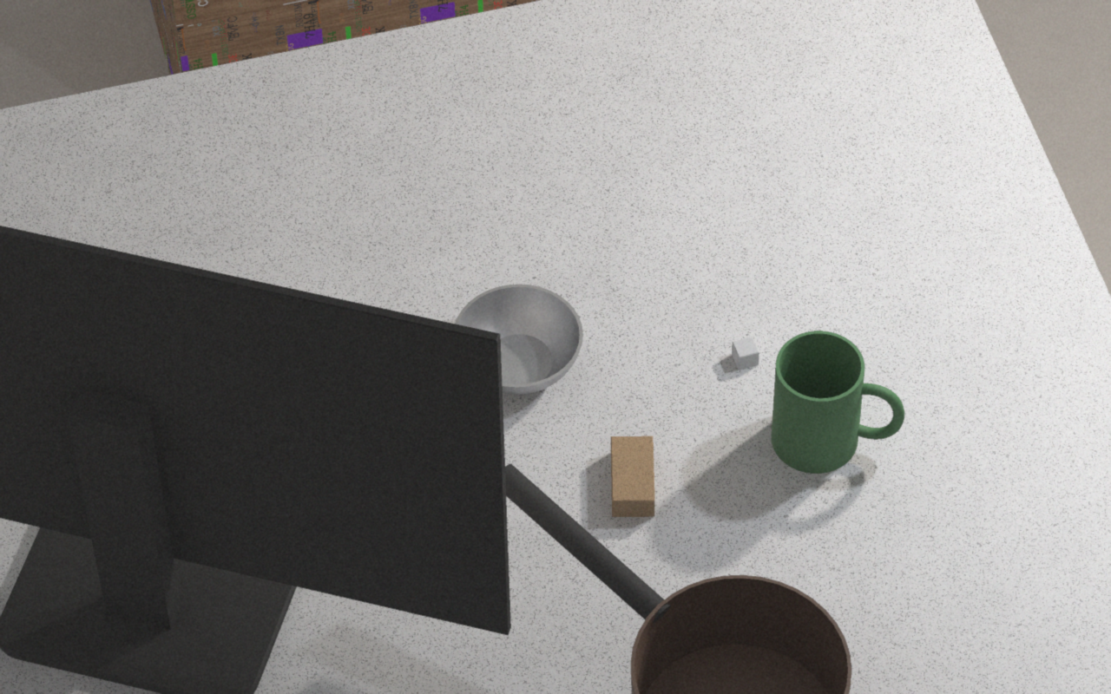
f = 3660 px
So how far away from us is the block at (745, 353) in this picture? 10.1 feet.
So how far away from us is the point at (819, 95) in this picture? 10.8 feet.
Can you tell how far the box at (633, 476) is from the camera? 9.9 feet.
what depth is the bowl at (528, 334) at 10.2 feet.
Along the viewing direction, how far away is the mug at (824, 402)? 9.7 feet.
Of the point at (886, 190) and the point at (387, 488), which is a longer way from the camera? The point at (886, 190).
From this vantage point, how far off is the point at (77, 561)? 9.8 feet.
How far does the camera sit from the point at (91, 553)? 9.8 feet.
